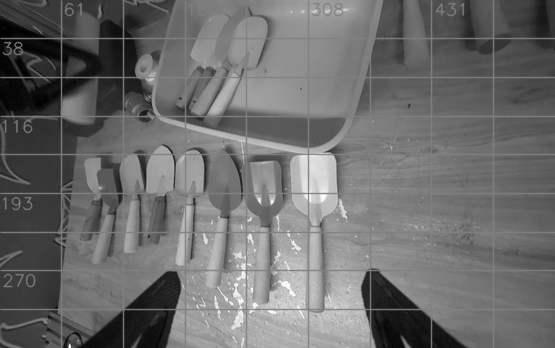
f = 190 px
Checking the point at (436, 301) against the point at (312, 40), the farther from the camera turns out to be the point at (312, 40).
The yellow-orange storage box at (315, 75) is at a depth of 32.3 centimeters.
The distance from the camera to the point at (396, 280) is 25.5 centimeters.
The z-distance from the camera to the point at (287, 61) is 34.5 centimeters.
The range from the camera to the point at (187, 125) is 32.2 centimeters.
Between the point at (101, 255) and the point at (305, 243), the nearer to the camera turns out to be the point at (305, 243).
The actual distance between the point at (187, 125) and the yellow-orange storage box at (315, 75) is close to 22.5 centimeters.
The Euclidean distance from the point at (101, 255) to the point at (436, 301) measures 62.8 centimeters.
